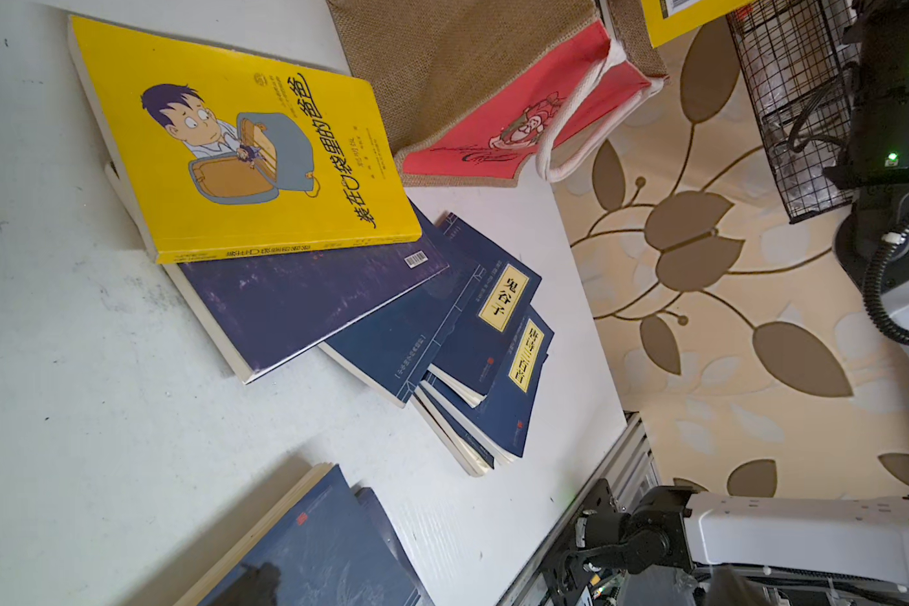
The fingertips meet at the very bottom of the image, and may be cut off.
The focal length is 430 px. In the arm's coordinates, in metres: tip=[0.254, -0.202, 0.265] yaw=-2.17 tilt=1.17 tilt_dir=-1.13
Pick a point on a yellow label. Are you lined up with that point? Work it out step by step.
Yellow label: pixel (500, 306)
Where the gripper would land if it went straight down: (152, 577)
Gap right in the picture: about 0.231 m
Gap up in the picture: about 0.240 m
Picture right, in the arm's axes = (cos(yaw), sin(yaw)) = (cos(-2.17), sin(-2.17)) = (-0.564, -0.826)
Picture up, in the arm's axes = (-sin(yaw), cos(yaw)) = (0.826, -0.564)
Move = gap right * picture right + gap up * picture up = 0.231 * (-0.564, -0.826) + 0.240 * (0.826, -0.564) = (0.068, -0.326) m
Goal = tip + move = (0.254, -0.202) + (0.068, -0.326) = (0.322, -0.528) m
Length of the move = sqrt(0.068^2 + (-0.326)^2) = 0.333 m
Lined up (within 0.02 m)? 0.333 >= 0.02, so no
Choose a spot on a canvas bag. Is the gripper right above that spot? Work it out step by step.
Canvas bag: pixel (491, 61)
Where the gripper would land if it went straight down: (152, 577)
Gap right in the picture: about 0.100 m
Gap up in the picture: about 0.372 m
Picture right, in the arm's axes = (cos(yaw), sin(yaw)) = (cos(-2.17), sin(-2.17)) = (-0.564, -0.826)
Picture up, in the arm's axes = (-sin(yaw), cos(yaw)) = (0.826, -0.564)
Move = gap right * picture right + gap up * picture up = 0.100 * (-0.564, -0.826) + 0.372 * (0.826, -0.564) = (0.251, -0.292) m
Goal = tip + move = (0.254, -0.202) + (0.251, -0.292) = (0.505, -0.494) m
Length of the move = sqrt(0.251^2 + (-0.292)^2) = 0.385 m
Lined up (within 0.02 m)? 0.385 >= 0.02, so no
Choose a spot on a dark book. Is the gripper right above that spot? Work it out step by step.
Dark book: pixel (387, 346)
Where the gripper would land if it went straight down: (152, 577)
Gap right in the picture: about 0.112 m
Gap up in the picture: about 0.161 m
Picture right, in the arm's axes = (cos(yaw), sin(yaw)) = (cos(-2.17), sin(-2.17)) = (-0.564, -0.826)
Picture up, in the arm's axes = (-sin(yaw), cos(yaw)) = (0.826, -0.564)
Move = gap right * picture right + gap up * picture up = 0.112 * (-0.564, -0.826) + 0.161 * (0.826, -0.564) = (0.070, -0.183) m
Goal = tip + move = (0.254, -0.202) + (0.070, -0.183) = (0.324, -0.385) m
Length of the move = sqrt(0.070^2 + (-0.183)^2) = 0.196 m
Lined up (within 0.02 m)? 0.196 >= 0.02, so no
